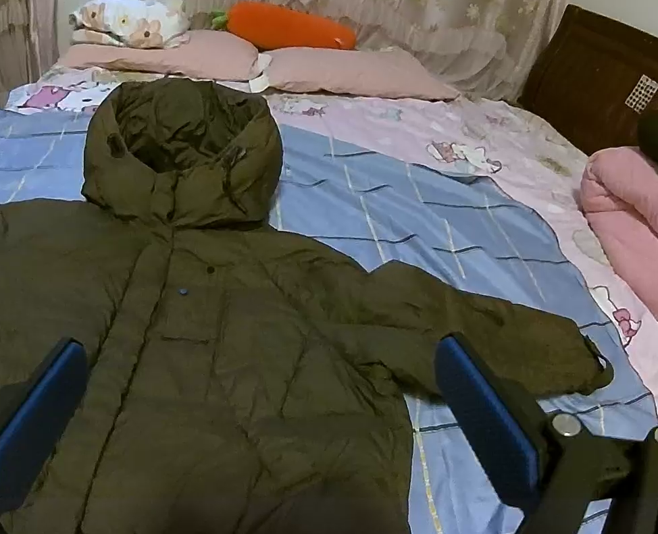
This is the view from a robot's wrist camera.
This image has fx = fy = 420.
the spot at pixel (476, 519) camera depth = 35.7cm
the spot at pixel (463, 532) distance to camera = 34.4cm
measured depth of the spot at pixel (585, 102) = 137.5cm
